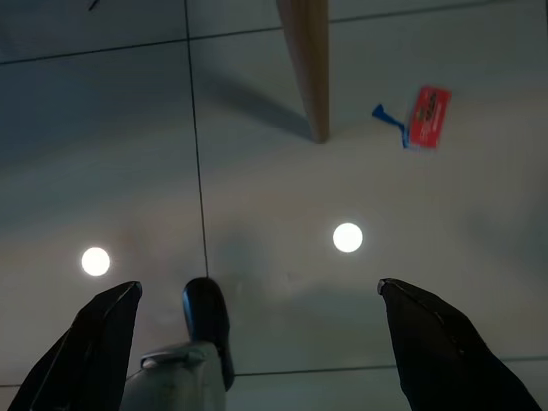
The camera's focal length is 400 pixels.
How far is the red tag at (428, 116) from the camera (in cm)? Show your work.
Real span ≈ 9.9 cm
Edge pixels: (420, 146), (436, 88)
Span in the image = sqrt((436 - 420)^2 + (146 - 88)^2) = 60 px
Depth = focal length * real span / span in the image = 400 * 9.9 / 60 = 66.0 cm
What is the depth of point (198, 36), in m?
0.698
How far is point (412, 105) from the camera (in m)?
0.652
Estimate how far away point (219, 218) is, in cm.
68.6
